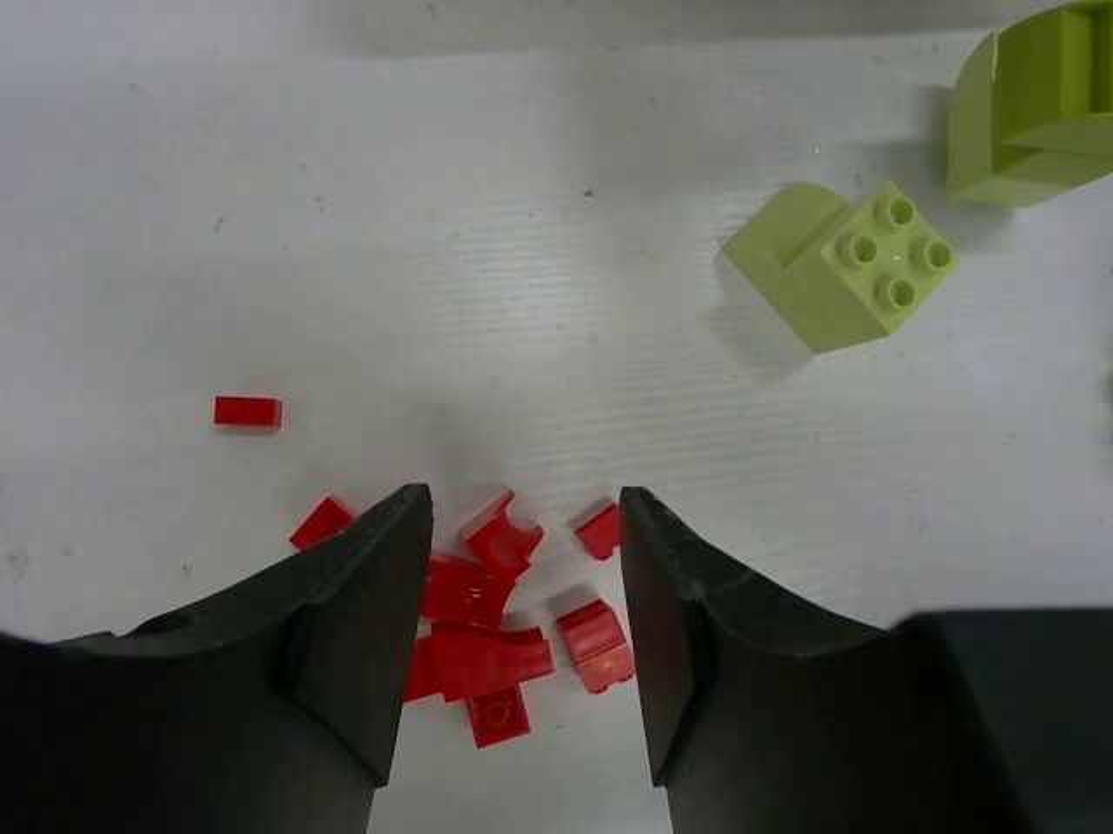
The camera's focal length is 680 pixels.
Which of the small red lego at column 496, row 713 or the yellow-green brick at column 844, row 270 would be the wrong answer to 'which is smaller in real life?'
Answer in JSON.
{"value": "the yellow-green brick"}
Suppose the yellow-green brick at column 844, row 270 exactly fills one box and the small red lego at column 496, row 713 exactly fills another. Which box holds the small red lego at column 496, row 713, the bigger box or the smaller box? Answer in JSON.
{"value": "the smaller box"}
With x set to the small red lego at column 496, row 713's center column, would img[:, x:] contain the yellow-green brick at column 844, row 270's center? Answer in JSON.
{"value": "yes"}
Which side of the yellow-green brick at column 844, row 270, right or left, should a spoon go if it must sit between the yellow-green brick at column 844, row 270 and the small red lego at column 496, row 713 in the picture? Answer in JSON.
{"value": "left"}
